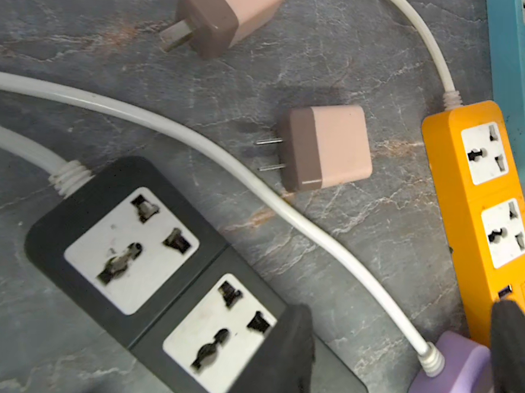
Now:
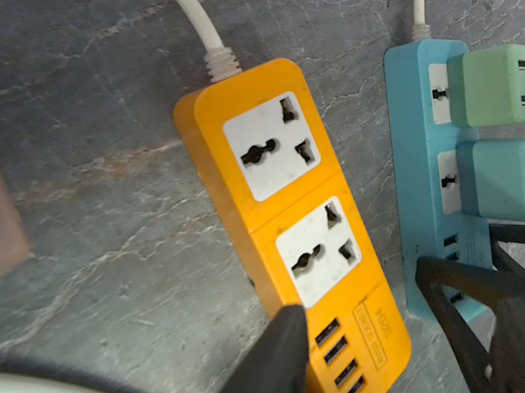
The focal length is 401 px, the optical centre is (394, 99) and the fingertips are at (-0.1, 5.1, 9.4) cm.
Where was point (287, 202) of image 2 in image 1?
[489, 191]
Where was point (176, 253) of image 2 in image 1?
[414, 212]
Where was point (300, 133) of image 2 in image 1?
[498, 150]
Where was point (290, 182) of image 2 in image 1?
[491, 179]
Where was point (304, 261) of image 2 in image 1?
[494, 235]
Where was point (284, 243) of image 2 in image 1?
[485, 217]
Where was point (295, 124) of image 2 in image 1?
[496, 144]
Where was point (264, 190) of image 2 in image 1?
[478, 178]
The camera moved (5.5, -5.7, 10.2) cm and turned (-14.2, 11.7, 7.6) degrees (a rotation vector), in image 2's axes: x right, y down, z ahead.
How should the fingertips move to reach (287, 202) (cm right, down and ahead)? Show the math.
Match in image 1: (489, 191)
Lens distortion: small
Corrected for the turn = (489, 191) rotated by (14.2, -11.7, -7.6) degrees = (408, 82)
Parallax in x = 408 - 287 = 121 px
Pixels from centre = 408 - 394 = 14 px
Depth = (focal length * move right - pixels from centre * move ahead) / parallax = (401 * 5.5 - 14 * 10.2) / 121 = (2205.5 - 142.8) / 121 = 2062.7 / 121 = 17.0 cm
Right of the camera: about -4.6 cm
Down from the camera: about 4.1 cm
From the fingertips = (right, down, depth) - fingertips = (-4.6, 4.1, 17.0) - (-0.1, 5.1, 9.4) = (-4.5, -1.0, 7.6) cm
Between the fingers? no
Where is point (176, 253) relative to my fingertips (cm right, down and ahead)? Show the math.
Match in image 1: (414, 212)
Lens distortion: small
Corrected for the turn = (414, 212) rotated by (14.2, -11.7, -7.6) degrees = (340, 112)
Parallax in x = 340 - 176 = 164 px
Pixels from centre = 340 - 394 = -54 px
Depth = (focal length * move right - pixels from centre * move ahead) / parallax = (401 * 5.5 - (-54) * 10.2) / 164 = (2205.5 - (-550.8)) / 164 = 2756.3 / 164 = 16.8 cm
Right of the camera: about -9.2 cm
Down from the camera: about 6.1 cm
From the fingertips = (right, down, depth) - fingertips = (-9.2, 6.1, 16.8) - (-0.1, 5.1, 9.4) = (-9.1, 1.0, 7.4) cm
Between the fingers? no
